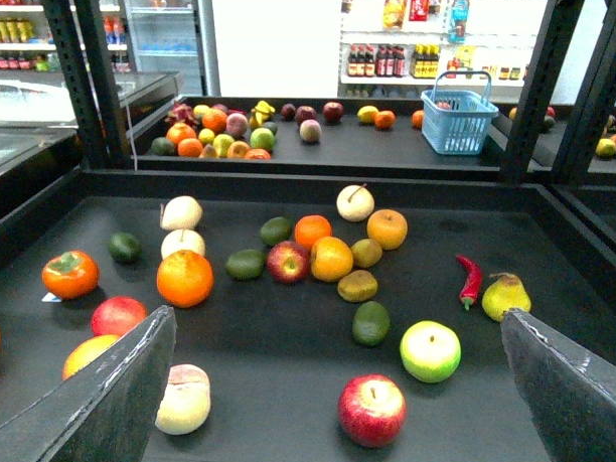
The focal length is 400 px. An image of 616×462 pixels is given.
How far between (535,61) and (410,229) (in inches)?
17.88

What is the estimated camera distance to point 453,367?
0.557 meters

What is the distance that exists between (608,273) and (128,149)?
3.737 ft

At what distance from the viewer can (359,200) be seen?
36.90 inches

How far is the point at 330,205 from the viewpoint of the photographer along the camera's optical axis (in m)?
1.018

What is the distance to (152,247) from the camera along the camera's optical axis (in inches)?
33.84

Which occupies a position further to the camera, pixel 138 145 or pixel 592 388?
pixel 138 145

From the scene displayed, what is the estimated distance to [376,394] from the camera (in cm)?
49.1

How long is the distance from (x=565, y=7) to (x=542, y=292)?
576mm

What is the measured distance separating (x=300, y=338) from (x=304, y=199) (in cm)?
45.9

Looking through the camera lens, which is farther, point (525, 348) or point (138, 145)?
point (138, 145)

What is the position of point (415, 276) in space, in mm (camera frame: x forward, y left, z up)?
(781, -208, -88)

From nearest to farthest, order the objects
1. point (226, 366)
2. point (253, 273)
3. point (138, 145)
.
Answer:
point (226, 366) < point (253, 273) < point (138, 145)

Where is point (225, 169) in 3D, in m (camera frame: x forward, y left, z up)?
(1.098, 0.225, 0.168)

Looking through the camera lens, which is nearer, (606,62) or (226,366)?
(226,366)

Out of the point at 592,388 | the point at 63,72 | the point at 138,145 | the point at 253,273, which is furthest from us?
the point at 138,145

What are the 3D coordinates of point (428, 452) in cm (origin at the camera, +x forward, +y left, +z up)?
(48.4, -14.6, -26.9)

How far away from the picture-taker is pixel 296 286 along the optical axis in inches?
29.61

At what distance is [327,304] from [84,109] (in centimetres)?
76.3

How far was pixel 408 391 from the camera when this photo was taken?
556 millimetres

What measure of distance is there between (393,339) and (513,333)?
1.864 feet

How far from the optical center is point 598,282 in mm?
743

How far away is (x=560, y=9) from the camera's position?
812 mm
